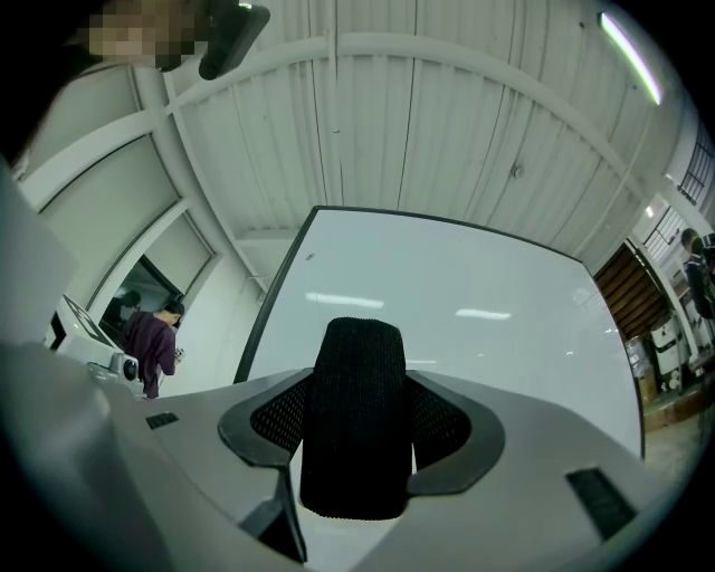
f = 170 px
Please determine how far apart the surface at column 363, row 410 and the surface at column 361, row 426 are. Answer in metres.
0.009 m
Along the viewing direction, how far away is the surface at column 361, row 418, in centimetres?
8.2 cm
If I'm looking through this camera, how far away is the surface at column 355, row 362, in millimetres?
99 mm
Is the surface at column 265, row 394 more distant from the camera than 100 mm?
nope
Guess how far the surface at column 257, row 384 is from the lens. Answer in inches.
3.1 in
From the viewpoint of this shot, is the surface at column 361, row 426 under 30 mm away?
nope
